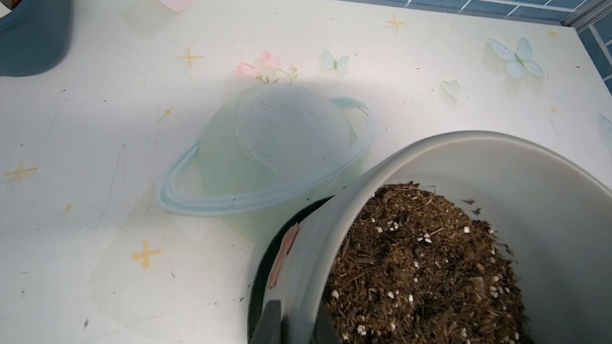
Question: How far left or right should I steer the arm to line up with the pale grey ceramic pot at 568,228? A rough figure will do.
Answer: Right by 16 cm

Question: find the forward offset of the pale grey ceramic pot at 568,228 from the fingertips along the tool axis
A rough figure will do.
Answer: ~4 cm

